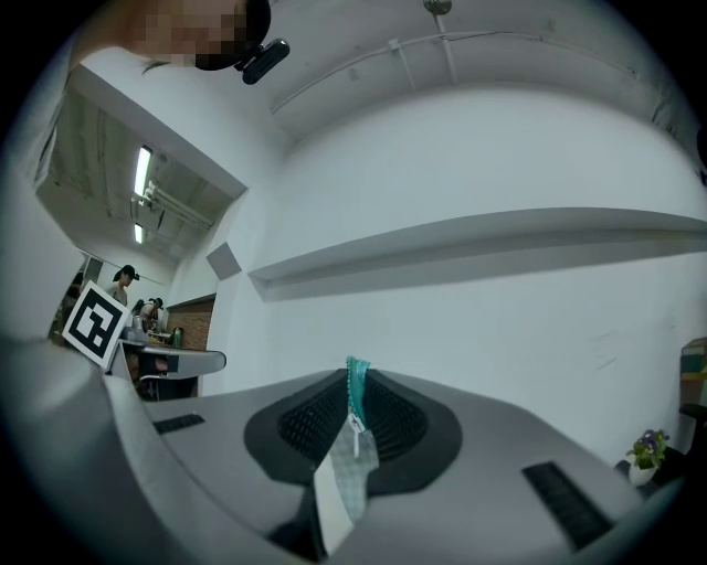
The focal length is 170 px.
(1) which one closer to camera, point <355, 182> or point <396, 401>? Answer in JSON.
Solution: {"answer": "point <396, 401>"}
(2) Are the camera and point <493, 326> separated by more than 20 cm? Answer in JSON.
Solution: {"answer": true}
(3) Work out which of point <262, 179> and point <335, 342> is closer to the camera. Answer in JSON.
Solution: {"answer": "point <335, 342>"}
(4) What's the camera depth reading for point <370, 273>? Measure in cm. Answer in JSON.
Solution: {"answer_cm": 72.8}
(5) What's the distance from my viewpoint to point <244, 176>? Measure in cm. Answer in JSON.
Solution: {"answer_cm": 102.5}
